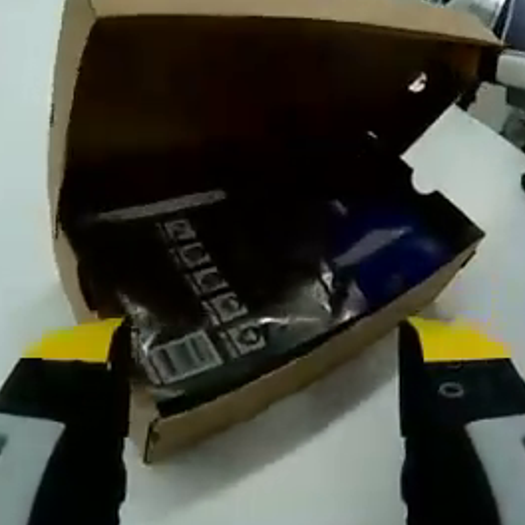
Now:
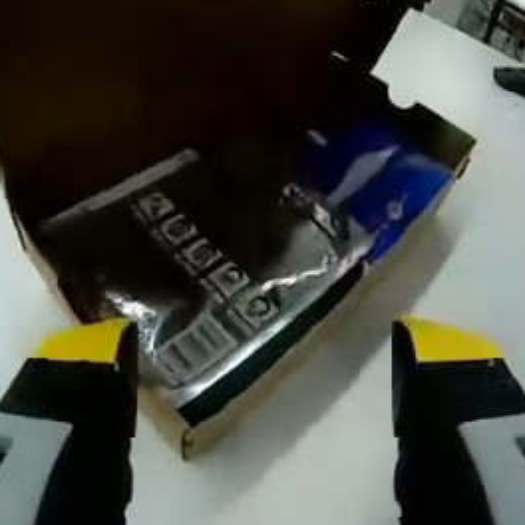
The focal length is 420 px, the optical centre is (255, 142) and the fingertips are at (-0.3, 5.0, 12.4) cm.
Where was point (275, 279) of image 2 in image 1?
[270, 317]
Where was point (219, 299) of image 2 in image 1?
[216, 321]
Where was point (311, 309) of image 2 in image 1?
[296, 348]
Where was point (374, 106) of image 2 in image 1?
[397, 187]
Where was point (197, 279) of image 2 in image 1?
[200, 300]
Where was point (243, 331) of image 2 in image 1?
[230, 353]
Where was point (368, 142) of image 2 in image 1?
[385, 218]
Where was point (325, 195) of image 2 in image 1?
[333, 257]
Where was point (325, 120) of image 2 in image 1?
[349, 192]
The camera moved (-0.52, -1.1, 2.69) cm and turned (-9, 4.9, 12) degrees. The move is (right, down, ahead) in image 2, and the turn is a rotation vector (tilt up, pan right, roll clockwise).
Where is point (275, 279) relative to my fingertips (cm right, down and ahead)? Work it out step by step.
In image 1: (270, 317)
Lens distortion: too large to triangulate
Depth by eye ≈ 21.9 cm
Right of the camera ≈ 1.1 cm
Down from the camera ≈ 7.4 cm
Offset = (right, down, depth) − fingertips = (1.1, 7.4, 21.9) − (-0.3, 5.0, 12.4) = (1.4, 2.4, 9.5) cm
Between the fingers? no
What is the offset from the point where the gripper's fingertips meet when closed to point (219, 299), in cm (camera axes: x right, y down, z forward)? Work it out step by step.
In image 1: (216, 321)
Lens distortion: too large to triangulate
Depth by eye ≈ 20.4 cm
Right of the camera ≈ -1.8 cm
Down from the camera ≈ 8.0 cm
Offset = (right, down, depth) − fingertips = (-1.8, 8.0, 20.4) − (-0.3, 5.0, 12.4) = (-1.5, 3.0, 8.0) cm
Between the fingers? no
